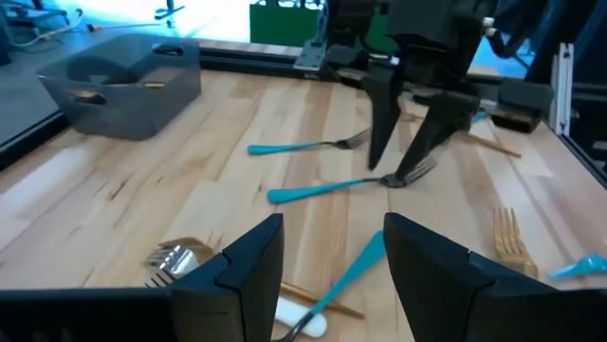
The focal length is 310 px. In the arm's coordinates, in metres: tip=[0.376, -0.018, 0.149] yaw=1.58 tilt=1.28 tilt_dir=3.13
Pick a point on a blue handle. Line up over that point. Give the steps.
Blue handle: pixel (353, 271)
Going straight down, the gripper lands: below the image
Gap right in the image ≈ 0.040 m
Gap up in the image ≈ 0.089 m
Image right, in the arm's axes = (cos(yaw), sin(yaw)) = (cos(1.58), sin(1.58)) = (-0.009, 1.000)
Image up, in the arm's axes = (-sin(yaw), cos(yaw)) = (-1.000, -0.009)
Move = gap right × image right + gap up × image up = 0.040 × (-0.009, 1.000) + 0.089 × (-1.000, -0.009) = (-0.089, 0.039) m
Goal = tip + move = (0.376, -0.018) + (-0.089, 0.039) = (0.287, 0.021) m
Length of the move = √((-0.089)² + 0.039²) = 0.097 m
Lined up already (within 0.02 m)? 0.097 ≥ 0.02, so no
